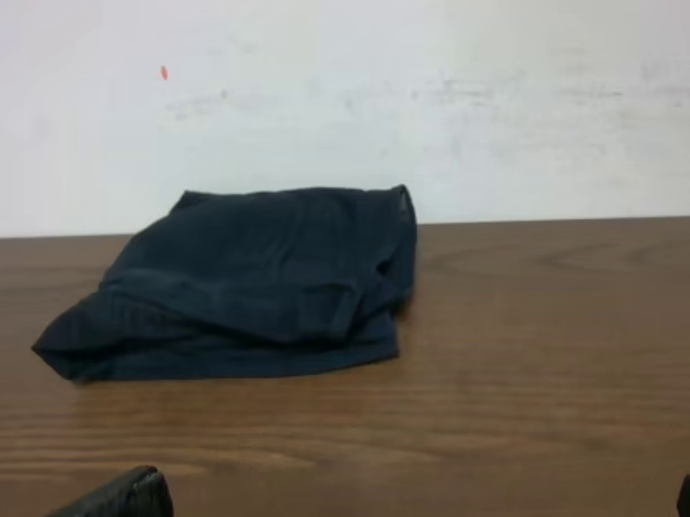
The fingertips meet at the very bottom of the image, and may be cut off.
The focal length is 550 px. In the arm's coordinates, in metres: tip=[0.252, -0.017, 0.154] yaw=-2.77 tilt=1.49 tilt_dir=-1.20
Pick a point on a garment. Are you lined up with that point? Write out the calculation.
Garment: pixel (258, 286)
Going straight down, the gripper lands: below the image
Offset right in the image ≈ -0.124 m
Offset up in the image ≈ 0.291 m
Image right, in the arm's axes = (cos(yaw), sin(yaw)) = (cos(-2.77), sin(-2.77)) = (-0.932, -0.363)
Image up, in the arm's axes = (-sin(yaw), cos(yaw)) = (0.363, -0.932)
Move = offset right × image right + offset up × image up = -0.124 × (-0.932, -0.363) + 0.291 × (0.363, -0.932) = (0.221, -0.226) m
Target = tip + move = (0.252, -0.017) + (0.221, -0.226) = (0.473, -0.243) m
Length of the move = √(0.221² + (-0.226)²) = 0.316 m
Lined up (within 0.02 m)? 0.316 ≥ 0.02, so no
